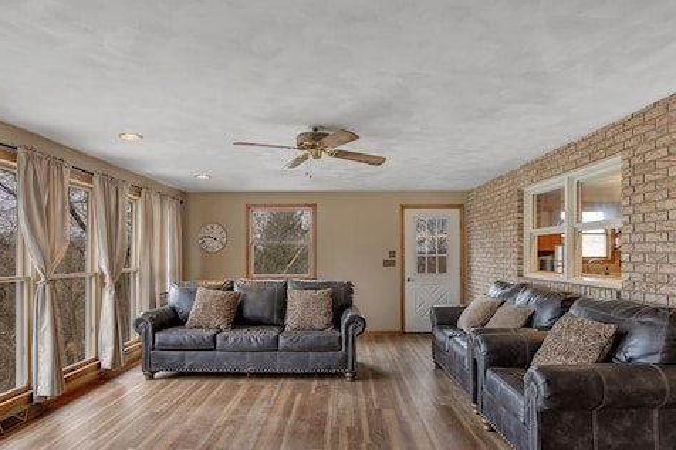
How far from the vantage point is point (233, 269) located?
684 cm

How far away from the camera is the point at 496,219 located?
5.64 meters

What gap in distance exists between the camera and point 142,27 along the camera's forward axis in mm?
1927

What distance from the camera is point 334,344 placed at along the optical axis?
4.38 meters

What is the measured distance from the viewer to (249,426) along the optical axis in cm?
313

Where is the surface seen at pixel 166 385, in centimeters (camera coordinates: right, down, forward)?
(-173, 163, 417)

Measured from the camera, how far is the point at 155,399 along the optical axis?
12.3 feet

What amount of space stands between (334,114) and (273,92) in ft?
1.81

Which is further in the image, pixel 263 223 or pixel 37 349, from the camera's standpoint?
pixel 263 223

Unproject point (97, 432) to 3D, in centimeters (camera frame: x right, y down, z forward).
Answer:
(-178, 154, 302)

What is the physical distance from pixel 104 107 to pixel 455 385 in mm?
3837

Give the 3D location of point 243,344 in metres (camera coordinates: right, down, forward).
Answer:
(-1.00, 1.27, 4.40)

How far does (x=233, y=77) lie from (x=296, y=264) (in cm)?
465

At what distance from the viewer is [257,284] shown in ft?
16.9

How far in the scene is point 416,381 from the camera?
4.24m

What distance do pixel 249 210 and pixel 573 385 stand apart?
5498 mm

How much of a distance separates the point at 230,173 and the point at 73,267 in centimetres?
203

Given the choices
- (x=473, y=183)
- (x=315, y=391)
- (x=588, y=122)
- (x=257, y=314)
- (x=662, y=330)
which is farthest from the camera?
(x=473, y=183)

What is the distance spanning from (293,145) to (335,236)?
313cm

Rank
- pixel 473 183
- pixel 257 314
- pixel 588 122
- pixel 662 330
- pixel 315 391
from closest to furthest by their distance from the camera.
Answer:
pixel 662 330
pixel 588 122
pixel 315 391
pixel 257 314
pixel 473 183

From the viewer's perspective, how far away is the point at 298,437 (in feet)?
9.59

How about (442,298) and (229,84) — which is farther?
(442,298)

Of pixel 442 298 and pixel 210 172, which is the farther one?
pixel 442 298
